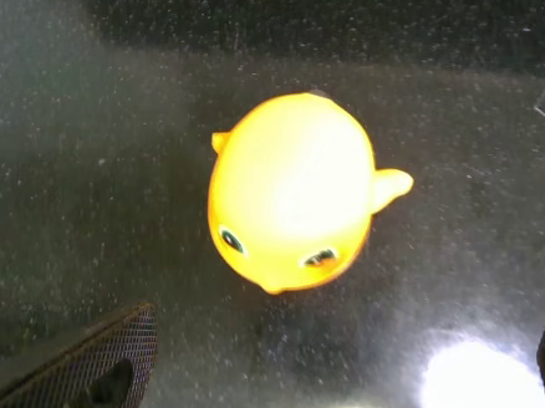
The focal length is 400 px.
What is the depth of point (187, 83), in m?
0.273
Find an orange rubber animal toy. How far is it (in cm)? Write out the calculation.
Position in the image: (300, 188)
Edge pixels: (223, 256), (359, 124)
Apparent span = sqrt((359 - 223)^2 + (256 - 124)^2) = 190 px
Physical span ≈ 6.4 cm
Depth = focal length * physical span / apparent span = 400 * 6.4 / 190 = 13.5 cm
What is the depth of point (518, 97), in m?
0.276
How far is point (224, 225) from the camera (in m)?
0.127
